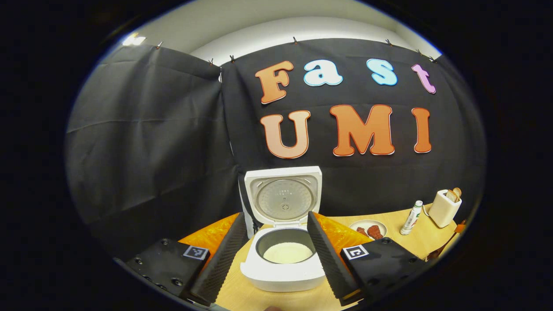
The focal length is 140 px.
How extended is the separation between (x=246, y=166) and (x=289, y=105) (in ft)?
1.859

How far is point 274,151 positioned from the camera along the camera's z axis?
2.941ft

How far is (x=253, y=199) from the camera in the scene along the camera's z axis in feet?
1.390

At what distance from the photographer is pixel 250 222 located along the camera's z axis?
3.605ft

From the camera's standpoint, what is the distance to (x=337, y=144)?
2.326 feet

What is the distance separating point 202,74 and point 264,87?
50.4cm

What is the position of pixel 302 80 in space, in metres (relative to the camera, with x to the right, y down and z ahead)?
(0.160, -0.525, 0.742)

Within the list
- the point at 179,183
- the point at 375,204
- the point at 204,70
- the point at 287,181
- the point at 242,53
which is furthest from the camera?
the point at 242,53

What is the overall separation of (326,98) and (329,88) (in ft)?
0.254

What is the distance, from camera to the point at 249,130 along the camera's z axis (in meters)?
0.963

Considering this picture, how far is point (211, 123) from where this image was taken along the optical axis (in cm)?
85.1

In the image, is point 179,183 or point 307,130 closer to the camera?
point 179,183

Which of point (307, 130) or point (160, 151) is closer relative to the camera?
point (160, 151)

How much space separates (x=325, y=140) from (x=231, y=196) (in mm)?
757

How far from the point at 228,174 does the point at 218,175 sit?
0.100 m

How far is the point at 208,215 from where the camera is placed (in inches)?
28.14

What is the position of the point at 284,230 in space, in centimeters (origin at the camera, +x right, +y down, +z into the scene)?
(2.9, 28.8, 41.3)

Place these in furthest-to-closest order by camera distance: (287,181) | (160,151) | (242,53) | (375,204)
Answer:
1. (242,53)
2. (375,204)
3. (160,151)
4. (287,181)

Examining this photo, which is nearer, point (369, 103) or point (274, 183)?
point (274, 183)

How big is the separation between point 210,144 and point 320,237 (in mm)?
877

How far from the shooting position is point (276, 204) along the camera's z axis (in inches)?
16.45

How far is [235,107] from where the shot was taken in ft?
3.169

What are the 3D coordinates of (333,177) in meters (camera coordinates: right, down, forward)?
(0.325, 0.144, 0.749)
